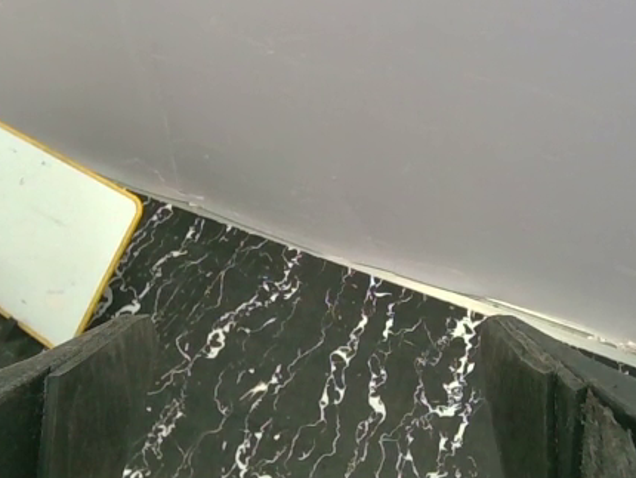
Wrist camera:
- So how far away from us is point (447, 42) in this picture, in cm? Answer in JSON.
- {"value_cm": 56.2}
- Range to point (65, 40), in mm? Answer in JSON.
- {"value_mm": 789}
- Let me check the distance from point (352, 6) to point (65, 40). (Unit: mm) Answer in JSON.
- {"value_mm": 425}
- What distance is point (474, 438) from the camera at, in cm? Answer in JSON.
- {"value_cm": 65.2}
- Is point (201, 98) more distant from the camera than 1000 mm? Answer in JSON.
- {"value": false}
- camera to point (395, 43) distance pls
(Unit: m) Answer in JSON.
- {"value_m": 0.586}
